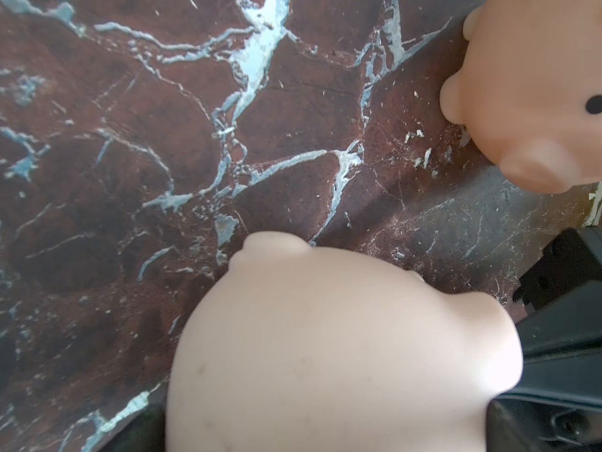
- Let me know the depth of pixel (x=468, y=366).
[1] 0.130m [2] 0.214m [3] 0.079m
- [3]
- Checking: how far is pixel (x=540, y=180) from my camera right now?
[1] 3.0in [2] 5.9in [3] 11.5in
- [2]
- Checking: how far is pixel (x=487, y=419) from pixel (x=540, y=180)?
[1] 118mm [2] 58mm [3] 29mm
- [1]
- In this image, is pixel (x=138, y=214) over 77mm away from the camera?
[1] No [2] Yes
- [2]
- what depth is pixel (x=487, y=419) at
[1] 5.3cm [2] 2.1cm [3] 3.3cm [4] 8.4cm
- [4]
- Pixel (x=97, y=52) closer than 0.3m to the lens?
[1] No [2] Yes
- [2]
